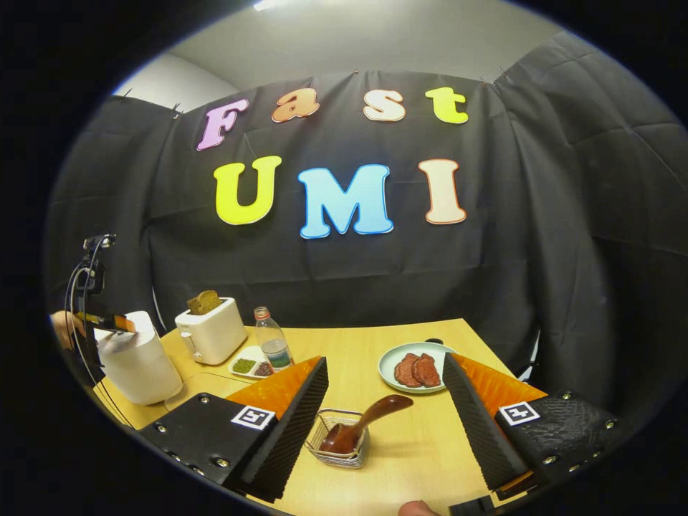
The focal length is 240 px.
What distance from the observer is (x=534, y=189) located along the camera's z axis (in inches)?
22.00

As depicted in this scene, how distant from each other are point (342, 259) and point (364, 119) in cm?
65.7

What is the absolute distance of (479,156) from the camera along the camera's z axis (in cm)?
72.1

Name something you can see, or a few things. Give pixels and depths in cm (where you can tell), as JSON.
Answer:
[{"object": "wire chopstick holder", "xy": [342, 448]}, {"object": "cooker", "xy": [137, 361]}, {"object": "clear bottle", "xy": [272, 344]}, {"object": "wooden spoon", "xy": [381, 412], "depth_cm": 18.9}, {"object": "divided dish", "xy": [249, 365], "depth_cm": 53.4}]

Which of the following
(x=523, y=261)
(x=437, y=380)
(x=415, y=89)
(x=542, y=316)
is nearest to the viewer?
(x=437, y=380)

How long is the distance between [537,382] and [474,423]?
800 millimetres

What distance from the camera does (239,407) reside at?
7.1 cm

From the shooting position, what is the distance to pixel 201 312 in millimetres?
578

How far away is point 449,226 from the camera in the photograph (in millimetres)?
761

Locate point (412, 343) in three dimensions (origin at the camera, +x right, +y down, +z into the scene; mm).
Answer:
(173, 256, 548)

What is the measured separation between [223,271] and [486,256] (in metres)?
1.074

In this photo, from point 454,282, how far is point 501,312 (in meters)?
0.227

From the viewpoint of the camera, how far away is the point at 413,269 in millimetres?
791

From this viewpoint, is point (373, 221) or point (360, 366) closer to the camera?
point (360, 366)

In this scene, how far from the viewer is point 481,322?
2.382 feet

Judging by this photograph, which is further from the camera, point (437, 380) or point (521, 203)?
point (521, 203)

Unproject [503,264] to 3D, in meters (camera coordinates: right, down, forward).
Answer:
(0.563, 0.023, 0.679)

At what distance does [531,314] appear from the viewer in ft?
1.863
